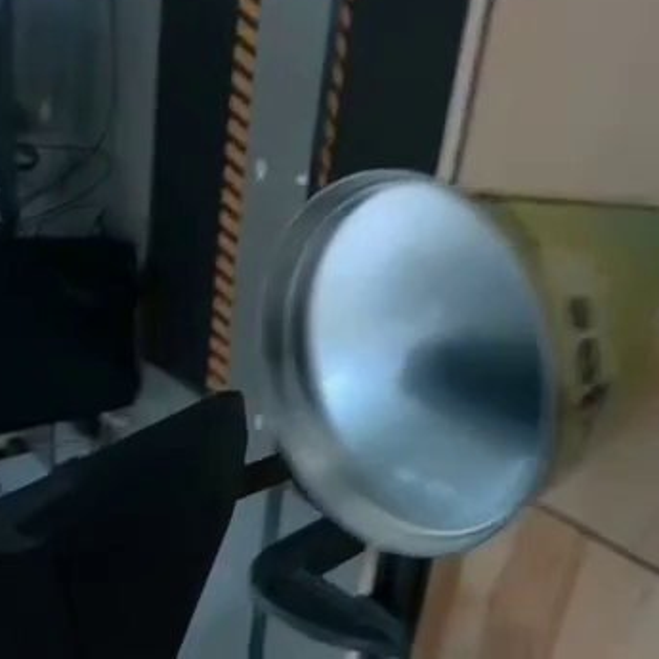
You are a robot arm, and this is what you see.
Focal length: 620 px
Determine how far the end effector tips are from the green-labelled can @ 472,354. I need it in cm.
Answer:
2.2 cm
